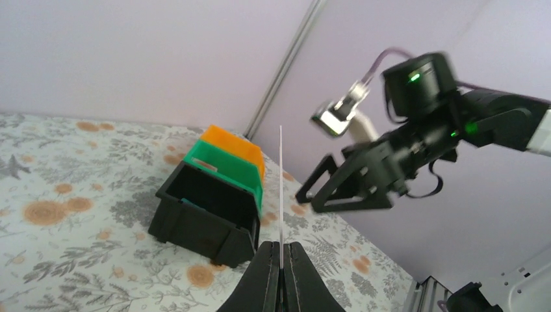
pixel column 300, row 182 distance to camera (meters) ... 0.96
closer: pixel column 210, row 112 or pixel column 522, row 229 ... pixel column 522, row 229
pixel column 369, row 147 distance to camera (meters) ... 0.28
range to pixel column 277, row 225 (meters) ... 0.61
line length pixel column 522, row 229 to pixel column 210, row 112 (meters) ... 0.86
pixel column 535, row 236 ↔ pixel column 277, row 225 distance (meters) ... 0.59
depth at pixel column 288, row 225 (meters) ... 0.63
